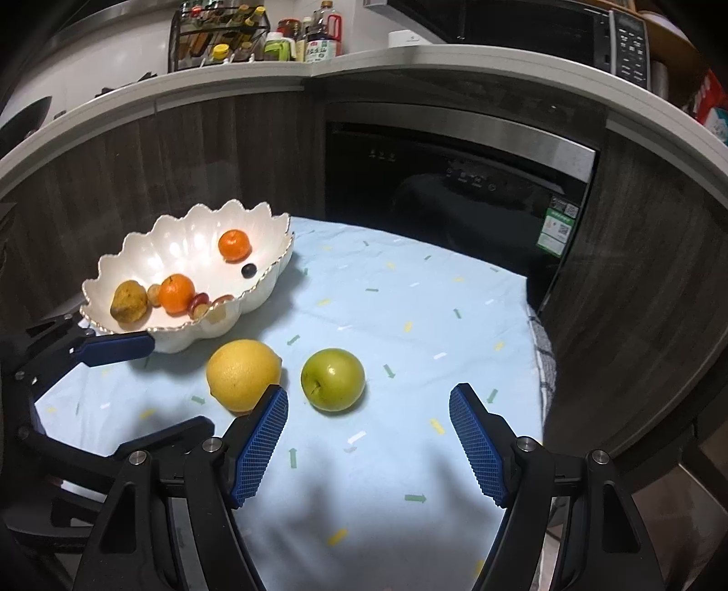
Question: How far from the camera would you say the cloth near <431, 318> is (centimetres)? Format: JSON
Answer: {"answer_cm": 29.6}

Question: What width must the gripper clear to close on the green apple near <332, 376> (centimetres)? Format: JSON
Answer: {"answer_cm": 4.7}

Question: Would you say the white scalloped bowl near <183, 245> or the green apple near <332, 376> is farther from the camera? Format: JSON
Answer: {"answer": "white scalloped bowl"}

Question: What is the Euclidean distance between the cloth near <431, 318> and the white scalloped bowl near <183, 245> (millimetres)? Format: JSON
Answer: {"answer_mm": 369}

